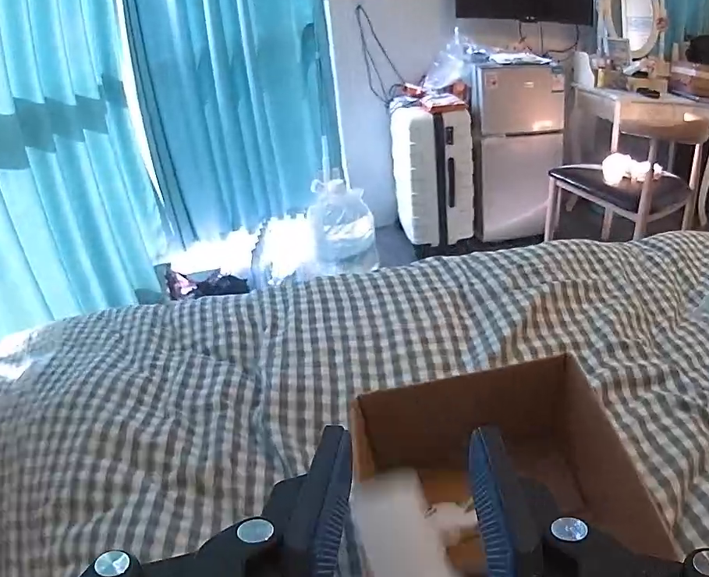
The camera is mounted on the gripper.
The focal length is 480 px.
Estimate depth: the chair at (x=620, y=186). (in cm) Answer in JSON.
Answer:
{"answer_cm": 152.0}
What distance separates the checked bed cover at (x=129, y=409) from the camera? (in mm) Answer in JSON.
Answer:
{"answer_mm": 475}
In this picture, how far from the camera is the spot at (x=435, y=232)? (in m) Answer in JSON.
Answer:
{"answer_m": 2.040}
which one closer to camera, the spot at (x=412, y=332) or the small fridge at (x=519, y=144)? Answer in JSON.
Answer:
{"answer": "spot at (x=412, y=332)"}
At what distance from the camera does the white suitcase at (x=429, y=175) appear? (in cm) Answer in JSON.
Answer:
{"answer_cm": 189.7}
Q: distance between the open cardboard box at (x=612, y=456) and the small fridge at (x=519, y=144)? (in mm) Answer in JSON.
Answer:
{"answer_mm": 1838}
